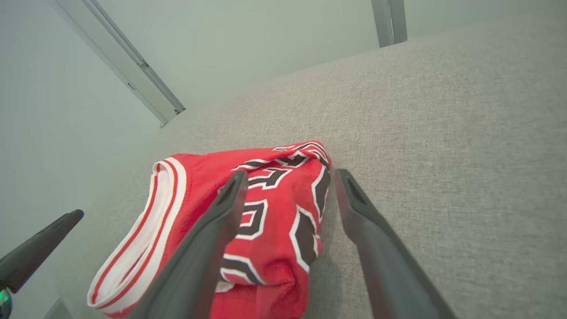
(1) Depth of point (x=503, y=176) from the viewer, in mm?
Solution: 126mm.
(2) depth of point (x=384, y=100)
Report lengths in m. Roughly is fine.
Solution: 0.22m.
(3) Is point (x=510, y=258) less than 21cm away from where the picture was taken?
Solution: Yes.
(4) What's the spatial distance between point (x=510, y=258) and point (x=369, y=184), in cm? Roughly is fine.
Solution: 8cm.
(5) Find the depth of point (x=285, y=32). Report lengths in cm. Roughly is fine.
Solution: 62cm.
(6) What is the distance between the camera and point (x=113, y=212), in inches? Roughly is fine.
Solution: 13in.
